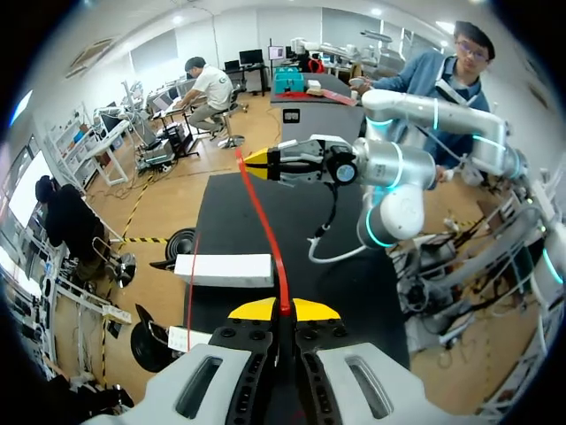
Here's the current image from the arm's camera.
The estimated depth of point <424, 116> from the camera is 38.0 centimetres.
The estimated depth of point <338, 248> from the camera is 61.1 centimetres.
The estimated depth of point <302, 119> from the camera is 158.5 centimetres.
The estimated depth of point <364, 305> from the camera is 49.4 centimetres.
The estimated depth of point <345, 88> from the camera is 175.0 centimetres.
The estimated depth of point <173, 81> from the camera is 336.9 centimetres.
